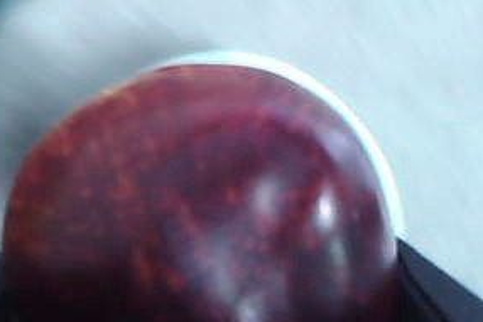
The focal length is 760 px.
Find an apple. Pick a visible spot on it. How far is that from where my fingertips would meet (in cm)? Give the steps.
Where the fingertips would meet: pixel (212, 264), depth ≈ 12.3 cm
Apple: pixel (200, 246), depth ≈ 10.0 cm
Forward = object depth - fingertip depth = 10.0 - 12.3 = -2.3 cm
Right of the fingertips ≈ -0.2 cm
Down from the fingertips ≈ -0.8 cm
Total distance = √(forward² + right² + down²) = √((-2.3)² + (-0.2)² + (-0.8)²) = 2.4 cm
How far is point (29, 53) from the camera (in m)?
0.320
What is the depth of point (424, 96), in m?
0.373
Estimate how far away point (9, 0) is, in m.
0.324
